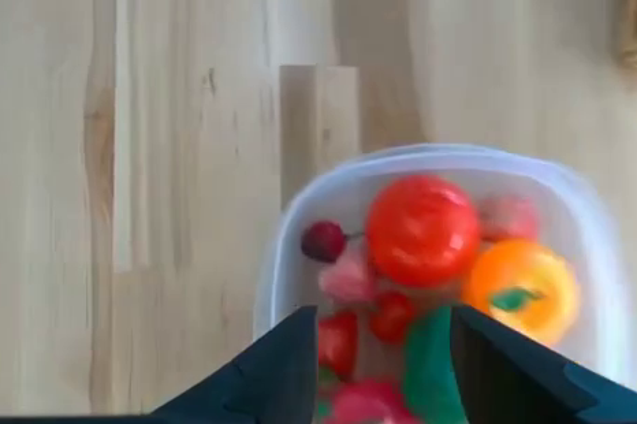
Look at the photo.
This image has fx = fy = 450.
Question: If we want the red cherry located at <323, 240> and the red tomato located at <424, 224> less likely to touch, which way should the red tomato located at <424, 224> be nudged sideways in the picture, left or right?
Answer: right

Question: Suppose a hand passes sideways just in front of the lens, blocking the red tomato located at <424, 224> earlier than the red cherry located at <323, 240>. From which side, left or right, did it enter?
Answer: right

